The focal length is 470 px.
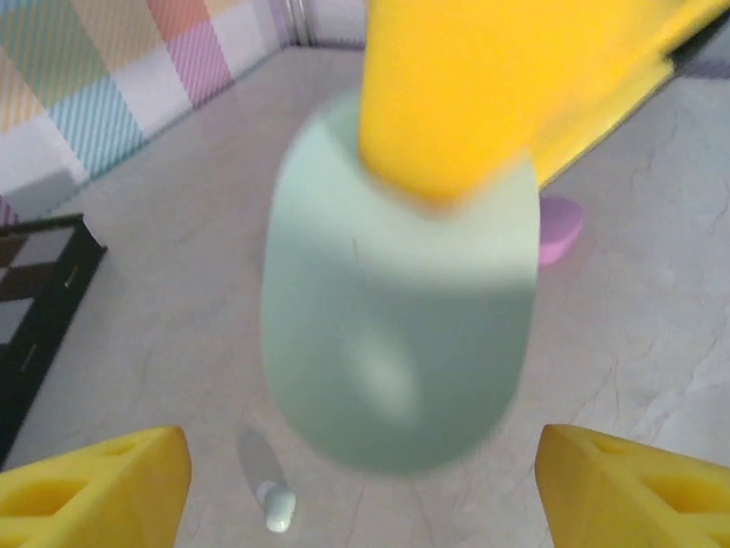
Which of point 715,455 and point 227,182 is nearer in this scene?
point 715,455

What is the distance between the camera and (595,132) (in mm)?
93

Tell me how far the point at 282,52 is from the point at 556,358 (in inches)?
25.29

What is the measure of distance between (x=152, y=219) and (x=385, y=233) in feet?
1.459

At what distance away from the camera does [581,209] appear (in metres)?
0.343

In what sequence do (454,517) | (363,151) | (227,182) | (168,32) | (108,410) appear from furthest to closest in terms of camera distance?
(168,32) → (227,182) → (108,410) → (454,517) → (363,151)

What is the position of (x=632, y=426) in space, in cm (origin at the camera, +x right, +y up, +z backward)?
(14.5, -8.3, -25.1)

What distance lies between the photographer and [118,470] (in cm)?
6.9

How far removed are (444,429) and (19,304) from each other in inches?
14.54

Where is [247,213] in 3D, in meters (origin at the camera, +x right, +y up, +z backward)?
(-0.111, 0.057, -0.436)

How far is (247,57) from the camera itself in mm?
708

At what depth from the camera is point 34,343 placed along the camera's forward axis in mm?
316

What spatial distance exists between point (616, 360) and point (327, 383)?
268 millimetres

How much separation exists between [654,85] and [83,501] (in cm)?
12.5

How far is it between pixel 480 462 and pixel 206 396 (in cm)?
17.6

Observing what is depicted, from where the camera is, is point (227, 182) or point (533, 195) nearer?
point (533, 195)

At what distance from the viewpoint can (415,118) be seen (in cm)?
5.5

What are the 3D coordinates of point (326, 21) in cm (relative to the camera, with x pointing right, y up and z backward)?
(-6.3, 41.5, -76.0)

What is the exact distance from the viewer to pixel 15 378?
296 mm

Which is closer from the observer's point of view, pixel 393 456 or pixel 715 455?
pixel 393 456

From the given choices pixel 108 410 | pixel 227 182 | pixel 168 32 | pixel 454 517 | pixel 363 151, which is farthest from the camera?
pixel 168 32

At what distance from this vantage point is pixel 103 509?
0.205 feet

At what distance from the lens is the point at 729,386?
260 millimetres
